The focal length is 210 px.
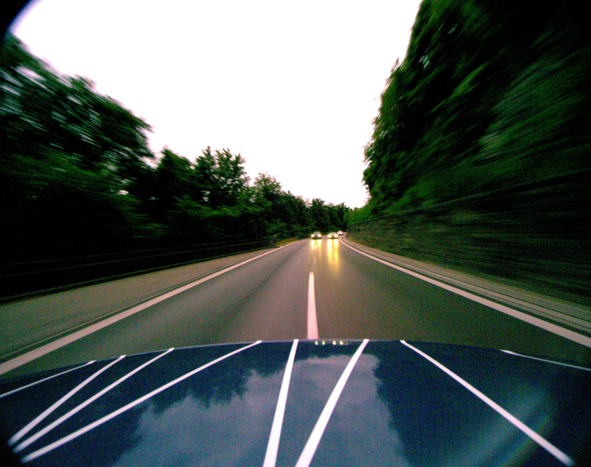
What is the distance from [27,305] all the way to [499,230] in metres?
14.5

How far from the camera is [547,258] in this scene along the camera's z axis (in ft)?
14.4

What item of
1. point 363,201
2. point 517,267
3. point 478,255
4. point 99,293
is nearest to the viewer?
point 517,267

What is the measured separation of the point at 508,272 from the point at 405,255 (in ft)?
19.2

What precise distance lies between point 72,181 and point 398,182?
30.0 meters

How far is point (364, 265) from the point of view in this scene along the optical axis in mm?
10106

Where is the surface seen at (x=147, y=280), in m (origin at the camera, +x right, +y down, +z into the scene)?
(-6.85, 2.06, 9.54)

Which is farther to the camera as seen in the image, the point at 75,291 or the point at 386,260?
the point at 386,260

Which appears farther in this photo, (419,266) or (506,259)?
(419,266)

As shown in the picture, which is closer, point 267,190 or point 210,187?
point 210,187

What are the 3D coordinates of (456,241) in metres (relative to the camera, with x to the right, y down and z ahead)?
(5.53, 0.19, 7.19)

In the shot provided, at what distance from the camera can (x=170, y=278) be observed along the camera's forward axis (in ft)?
30.6

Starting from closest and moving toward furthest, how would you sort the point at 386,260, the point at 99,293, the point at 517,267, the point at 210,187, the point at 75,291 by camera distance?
the point at 517,267 → the point at 99,293 → the point at 75,291 → the point at 386,260 → the point at 210,187

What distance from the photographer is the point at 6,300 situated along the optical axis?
7.18 metres

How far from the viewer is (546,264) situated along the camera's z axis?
174 inches

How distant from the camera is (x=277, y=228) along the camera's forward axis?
4879 cm

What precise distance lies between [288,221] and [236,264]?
46.9 meters

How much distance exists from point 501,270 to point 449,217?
2.68 meters

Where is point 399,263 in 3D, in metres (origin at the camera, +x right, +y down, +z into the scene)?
(5.16, 1.39, 10.43)

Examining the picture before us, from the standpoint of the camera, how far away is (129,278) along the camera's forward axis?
10453mm

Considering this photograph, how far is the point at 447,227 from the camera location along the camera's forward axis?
7624 mm

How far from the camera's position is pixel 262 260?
1265 centimetres

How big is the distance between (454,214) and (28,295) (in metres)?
15.7
